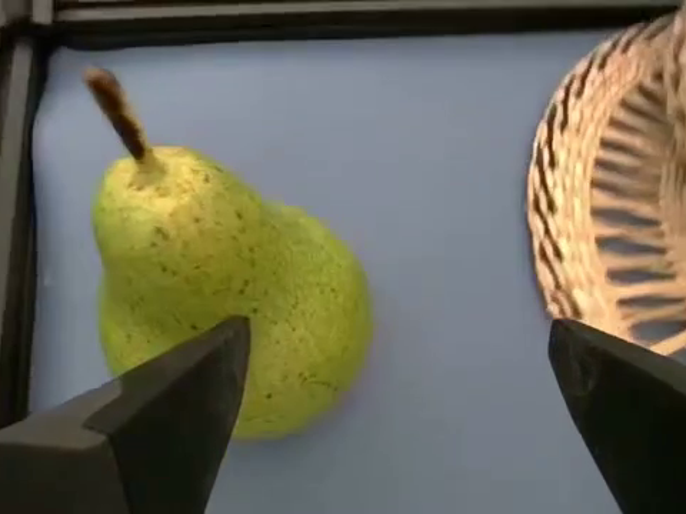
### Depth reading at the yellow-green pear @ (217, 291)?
116mm

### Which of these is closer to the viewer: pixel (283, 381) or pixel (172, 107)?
pixel (283, 381)

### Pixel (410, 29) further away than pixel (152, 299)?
yes

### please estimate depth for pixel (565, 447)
173mm

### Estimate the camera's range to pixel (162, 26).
245mm

